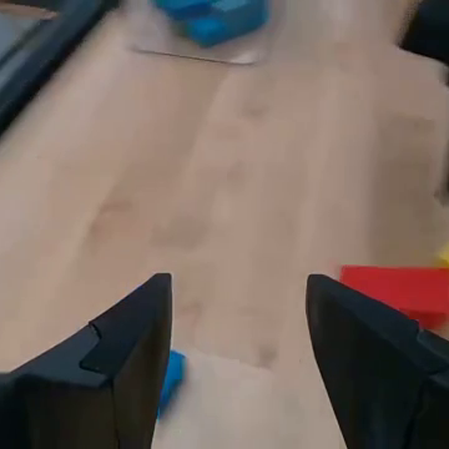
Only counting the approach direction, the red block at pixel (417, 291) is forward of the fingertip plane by 109mm.
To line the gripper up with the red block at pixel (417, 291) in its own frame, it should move 112mm to the right and 57mm down.
